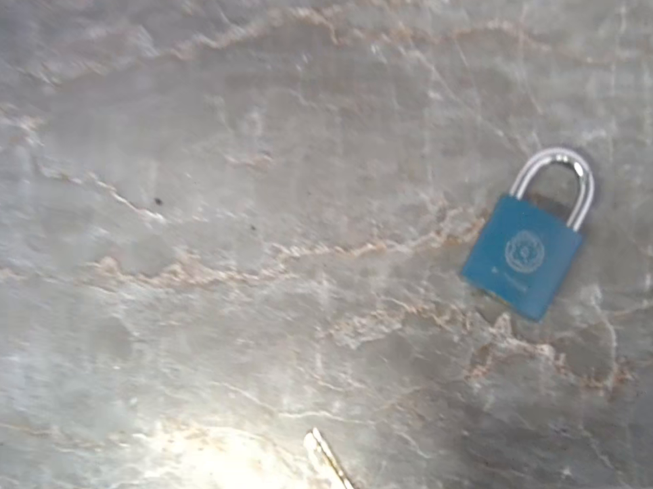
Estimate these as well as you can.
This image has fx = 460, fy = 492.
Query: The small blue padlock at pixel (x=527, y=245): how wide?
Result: about 0.024 m
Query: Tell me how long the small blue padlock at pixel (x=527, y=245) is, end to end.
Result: about 0.043 m
